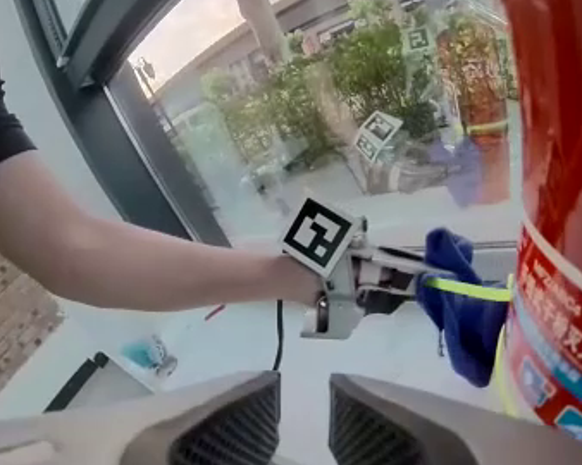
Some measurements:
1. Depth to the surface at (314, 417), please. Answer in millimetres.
305 millimetres
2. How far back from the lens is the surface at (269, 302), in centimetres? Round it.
56 centimetres
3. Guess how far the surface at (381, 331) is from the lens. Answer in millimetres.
384 millimetres
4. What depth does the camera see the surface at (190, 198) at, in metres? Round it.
0.72 metres
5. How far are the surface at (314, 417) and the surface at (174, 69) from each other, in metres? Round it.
0.74 metres
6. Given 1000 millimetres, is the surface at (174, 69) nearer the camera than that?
Yes
